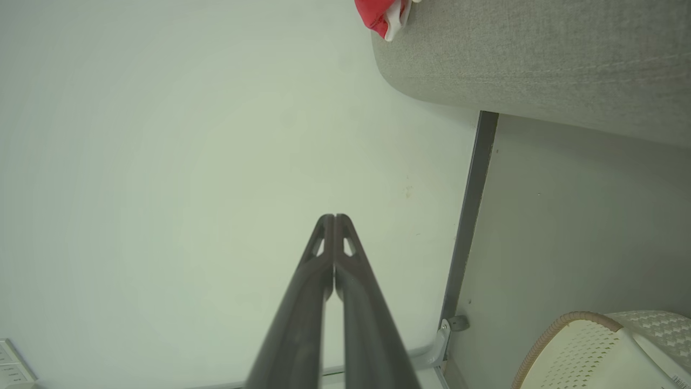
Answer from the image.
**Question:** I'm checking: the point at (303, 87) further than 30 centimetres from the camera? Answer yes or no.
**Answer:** yes

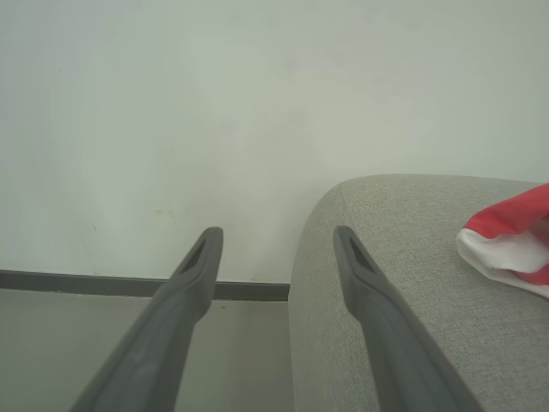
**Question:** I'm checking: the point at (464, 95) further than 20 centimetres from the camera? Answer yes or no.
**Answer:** yes

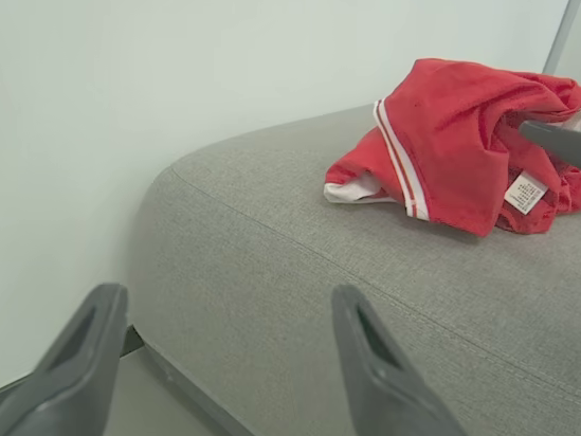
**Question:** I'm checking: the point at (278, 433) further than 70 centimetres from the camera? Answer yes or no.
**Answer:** no

